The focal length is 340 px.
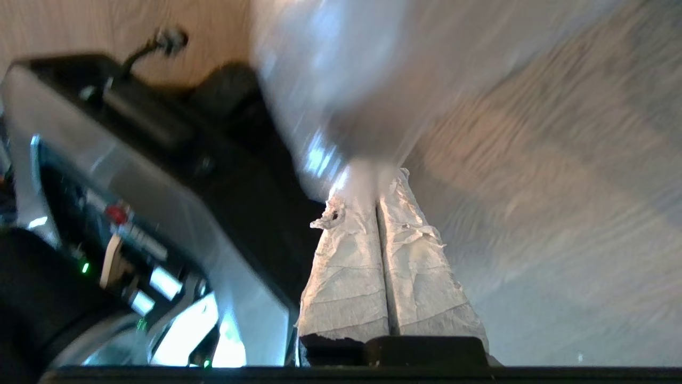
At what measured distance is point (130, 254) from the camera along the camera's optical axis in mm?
533

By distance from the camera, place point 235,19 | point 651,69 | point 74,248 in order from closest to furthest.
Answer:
point 651,69 < point 235,19 < point 74,248

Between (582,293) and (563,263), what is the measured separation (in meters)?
0.05

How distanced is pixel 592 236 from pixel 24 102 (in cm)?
64.0

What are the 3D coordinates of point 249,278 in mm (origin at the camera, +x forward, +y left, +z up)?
(334, 89, -81)

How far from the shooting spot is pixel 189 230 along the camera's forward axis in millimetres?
331

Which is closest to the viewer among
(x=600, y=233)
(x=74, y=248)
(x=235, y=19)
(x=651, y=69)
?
(x=651, y=69)

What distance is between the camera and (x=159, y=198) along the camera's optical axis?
0.32 m

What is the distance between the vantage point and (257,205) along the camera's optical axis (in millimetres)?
342

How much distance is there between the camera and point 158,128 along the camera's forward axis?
0.32m

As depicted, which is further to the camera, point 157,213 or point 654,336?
point 654,336

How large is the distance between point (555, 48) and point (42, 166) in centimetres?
60.1

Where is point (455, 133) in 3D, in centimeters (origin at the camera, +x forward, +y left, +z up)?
(41.2, -13.7, 7.4)

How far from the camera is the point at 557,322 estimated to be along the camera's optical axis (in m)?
0.50

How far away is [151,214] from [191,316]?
0.29 m

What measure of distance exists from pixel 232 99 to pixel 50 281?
26.7 centimetres

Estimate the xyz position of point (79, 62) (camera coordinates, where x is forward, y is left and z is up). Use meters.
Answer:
(0.351, 0.268, 0.136)

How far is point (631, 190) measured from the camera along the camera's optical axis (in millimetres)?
359

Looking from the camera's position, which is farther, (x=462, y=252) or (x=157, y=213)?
(x=462, y=252)

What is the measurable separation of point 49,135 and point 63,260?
0.448ft

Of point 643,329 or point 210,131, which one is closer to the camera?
point 210,131

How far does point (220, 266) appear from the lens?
0.34 meters

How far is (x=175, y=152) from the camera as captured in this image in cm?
32.1
